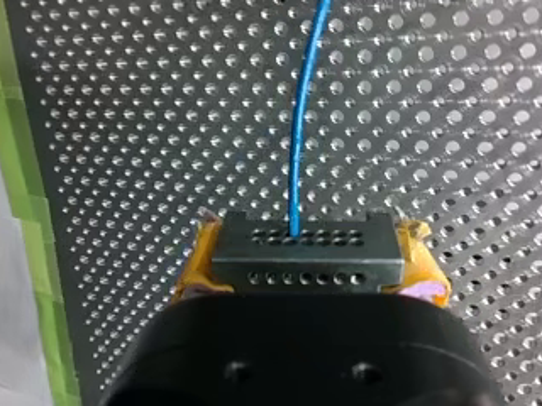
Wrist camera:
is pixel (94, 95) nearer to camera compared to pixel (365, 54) no
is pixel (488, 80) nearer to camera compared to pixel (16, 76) yes
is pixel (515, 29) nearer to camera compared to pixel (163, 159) yes
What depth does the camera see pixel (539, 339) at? 34.6 centimetres
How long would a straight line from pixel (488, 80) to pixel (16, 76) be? 40.0 centimetres
